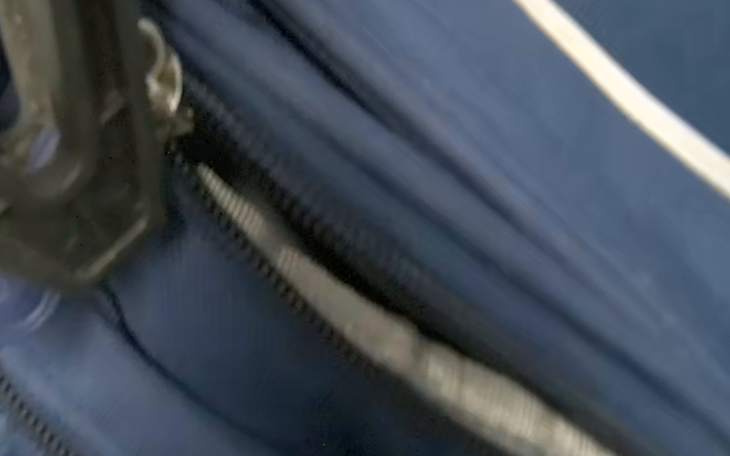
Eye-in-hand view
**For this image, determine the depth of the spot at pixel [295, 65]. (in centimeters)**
9.6 cm

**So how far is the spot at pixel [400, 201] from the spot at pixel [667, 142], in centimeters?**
5.4 cm

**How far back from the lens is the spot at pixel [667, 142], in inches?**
4.9 in

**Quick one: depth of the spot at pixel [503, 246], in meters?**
0.100 m

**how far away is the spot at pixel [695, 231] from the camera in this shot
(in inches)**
4.7 in

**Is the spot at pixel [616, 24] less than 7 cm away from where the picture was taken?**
nope

